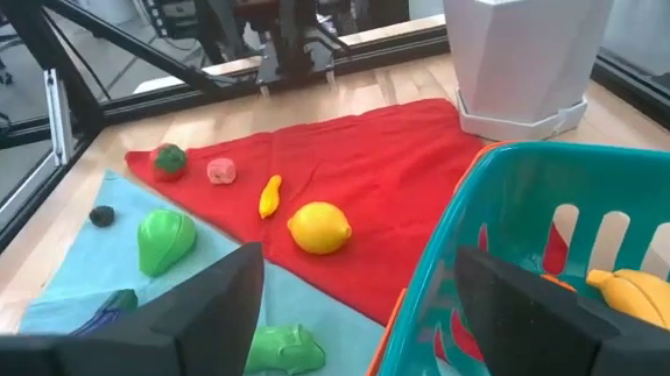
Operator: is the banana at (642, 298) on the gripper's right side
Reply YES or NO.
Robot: YES
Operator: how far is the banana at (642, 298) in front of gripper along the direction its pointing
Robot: 8 centimetres
